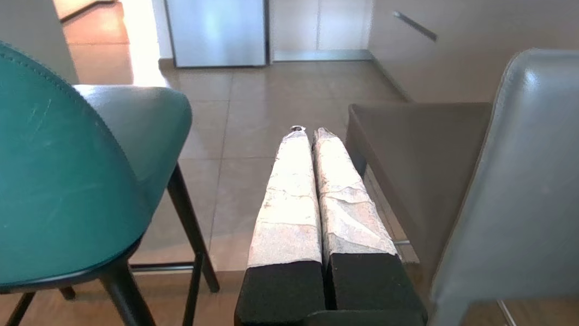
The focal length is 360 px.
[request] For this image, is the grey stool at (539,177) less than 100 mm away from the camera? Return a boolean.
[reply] False
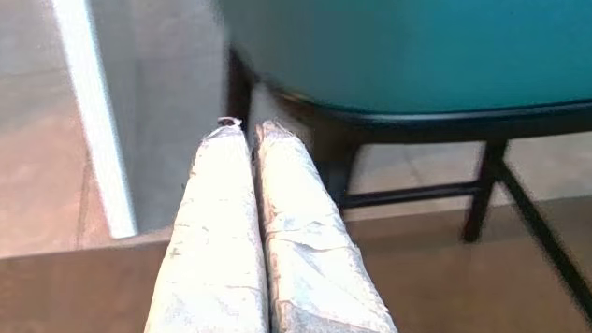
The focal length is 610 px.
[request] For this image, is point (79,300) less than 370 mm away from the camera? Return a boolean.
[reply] False
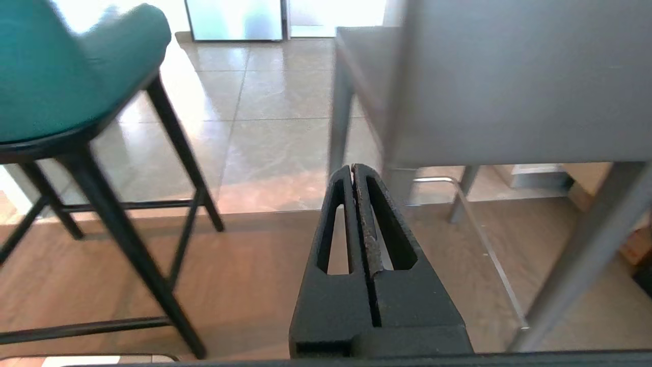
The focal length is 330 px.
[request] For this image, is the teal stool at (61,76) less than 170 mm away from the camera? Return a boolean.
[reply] False
